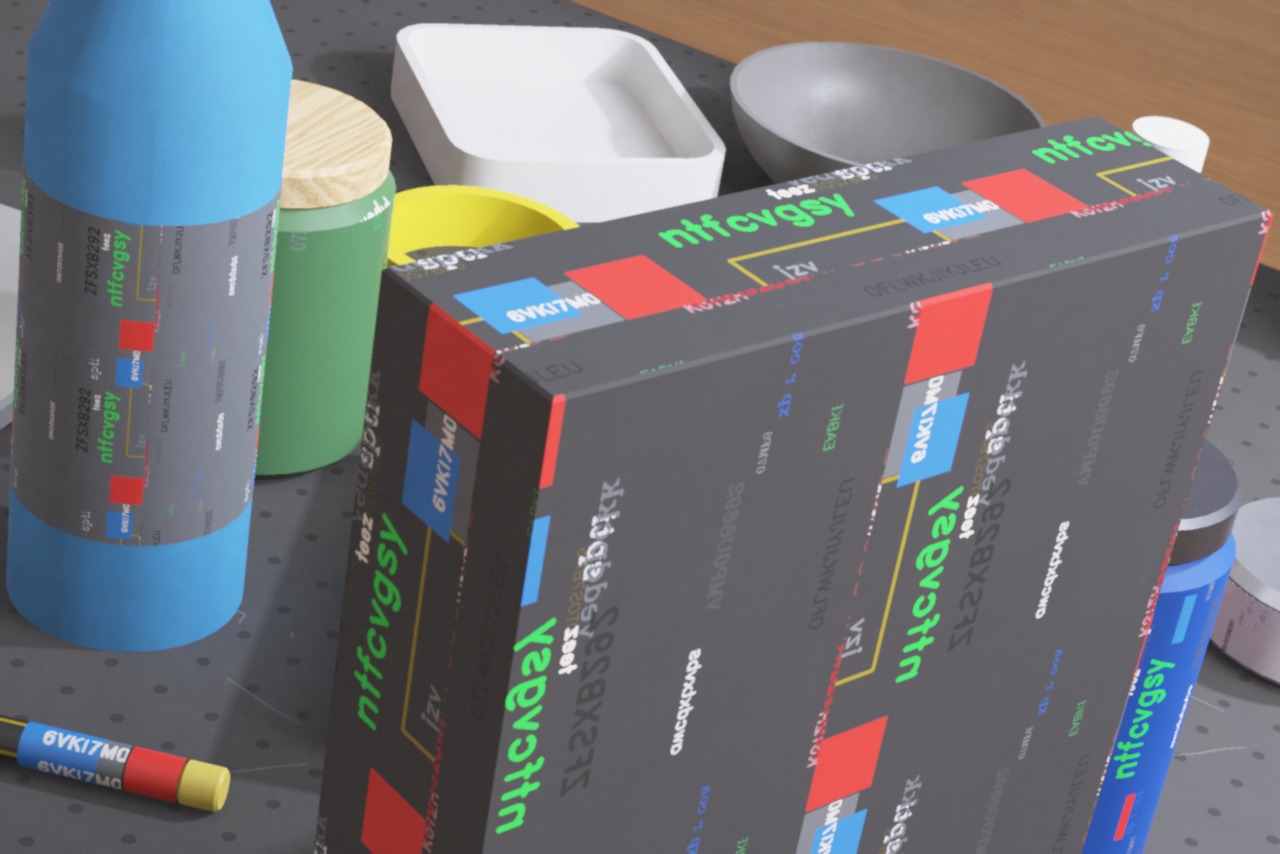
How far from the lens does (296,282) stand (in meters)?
0.899

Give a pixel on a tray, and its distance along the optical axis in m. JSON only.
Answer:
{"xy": [554, 117], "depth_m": 1.244}

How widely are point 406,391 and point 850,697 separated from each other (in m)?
0.130

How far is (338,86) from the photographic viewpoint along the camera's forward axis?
1244 mm

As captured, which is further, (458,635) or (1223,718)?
(1223,718)

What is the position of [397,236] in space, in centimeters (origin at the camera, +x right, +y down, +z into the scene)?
(-9.9, -7.8, 110.0)

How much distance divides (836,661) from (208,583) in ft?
1.095

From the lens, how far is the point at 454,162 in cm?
114.3

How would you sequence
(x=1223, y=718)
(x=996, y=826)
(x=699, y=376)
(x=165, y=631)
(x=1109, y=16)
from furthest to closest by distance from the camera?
(x=1109, y=16), (x=1223, y=718), (x=165, y=631), (x=996, y=826), (x=699, y=376)

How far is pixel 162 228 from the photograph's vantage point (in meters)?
0.771

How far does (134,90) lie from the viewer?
2.463ft

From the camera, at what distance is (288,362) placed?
0.914 m

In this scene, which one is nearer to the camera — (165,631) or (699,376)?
(699,376)

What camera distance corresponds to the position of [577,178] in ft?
3.767

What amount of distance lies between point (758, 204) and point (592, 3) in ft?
10.772

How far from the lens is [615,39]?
4.189 ft

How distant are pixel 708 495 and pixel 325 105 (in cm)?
45.6

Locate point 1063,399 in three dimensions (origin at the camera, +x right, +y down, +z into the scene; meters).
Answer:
(0.090, -0.006, 0.570)
